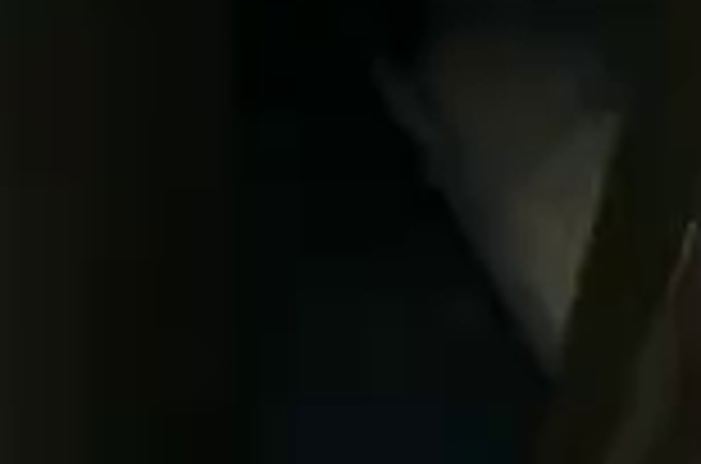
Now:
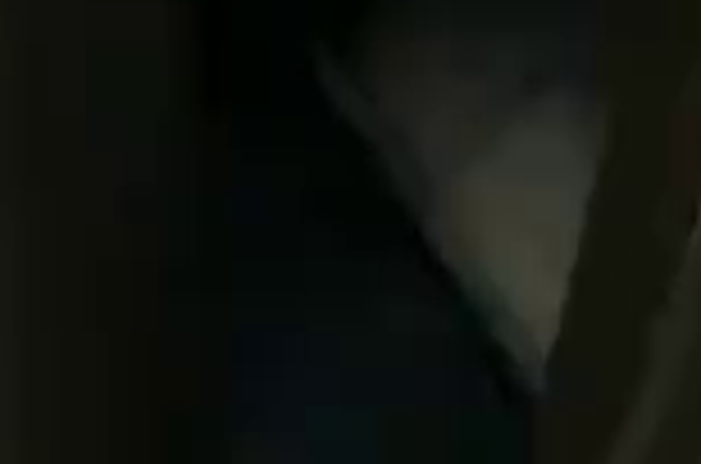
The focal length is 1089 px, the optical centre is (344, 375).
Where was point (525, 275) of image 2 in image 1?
[573, 289]
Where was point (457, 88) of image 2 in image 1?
[516, 99]
